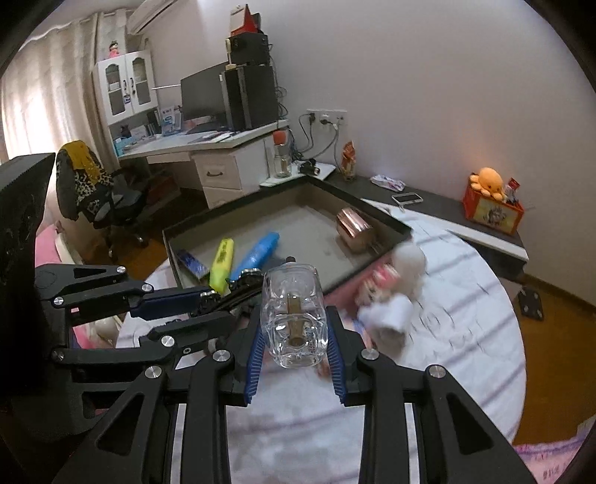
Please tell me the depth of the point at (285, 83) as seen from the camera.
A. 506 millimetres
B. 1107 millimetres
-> B
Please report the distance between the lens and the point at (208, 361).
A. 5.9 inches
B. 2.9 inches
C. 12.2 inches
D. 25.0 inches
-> B
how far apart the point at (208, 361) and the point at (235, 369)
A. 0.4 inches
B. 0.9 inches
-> A
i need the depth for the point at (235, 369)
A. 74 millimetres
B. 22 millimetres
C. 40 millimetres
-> A
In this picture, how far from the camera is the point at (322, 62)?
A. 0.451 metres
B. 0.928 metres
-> B
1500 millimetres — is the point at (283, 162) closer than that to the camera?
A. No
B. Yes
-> B
